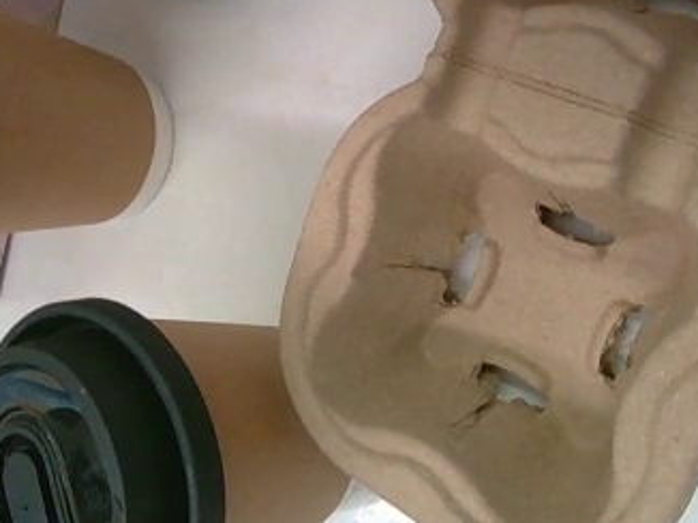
**Question:** Assuming x increases rightward, does the lid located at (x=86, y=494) have a smaller x-coordinate than the image's centre pixel?
**Answer:** yes

**Question:** In the camera image, which side of the lid, right or left, is the one nearer the gripper?
**Answer:** right

